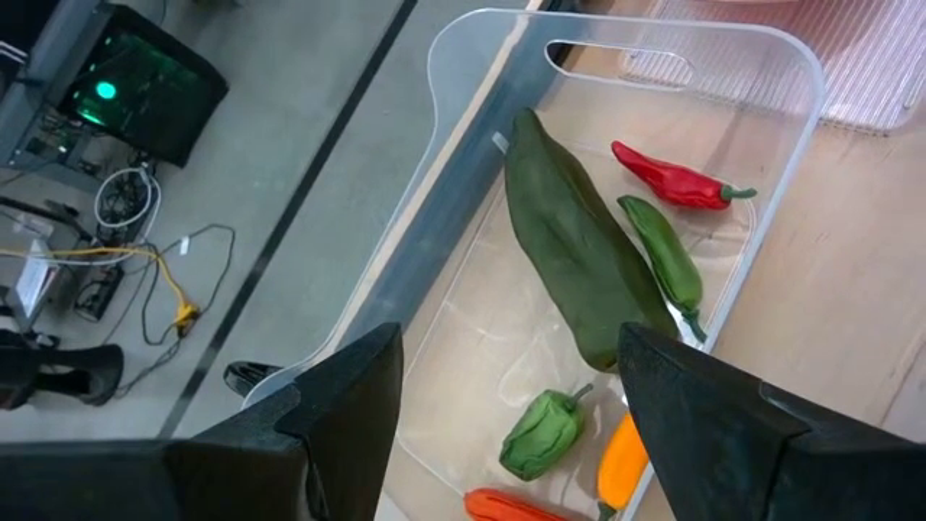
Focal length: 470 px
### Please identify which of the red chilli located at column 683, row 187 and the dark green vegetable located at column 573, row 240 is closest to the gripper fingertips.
the dark green vegetable

